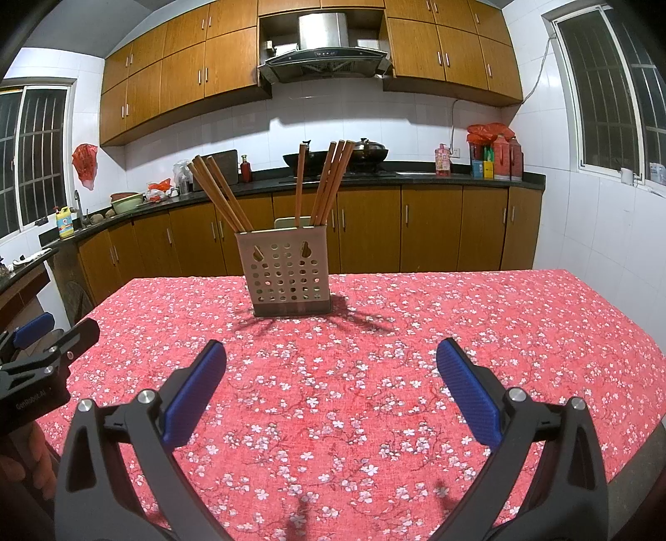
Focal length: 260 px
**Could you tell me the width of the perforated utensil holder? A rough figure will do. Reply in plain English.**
The perforated utensil holder is roughly 128 millimetres across.

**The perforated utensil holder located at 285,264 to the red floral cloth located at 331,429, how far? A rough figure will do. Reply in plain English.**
The actual distance between the perforated utensil holder located at 285,264 and the red floral cloth located at 331,429 is close to 238 millimetres.

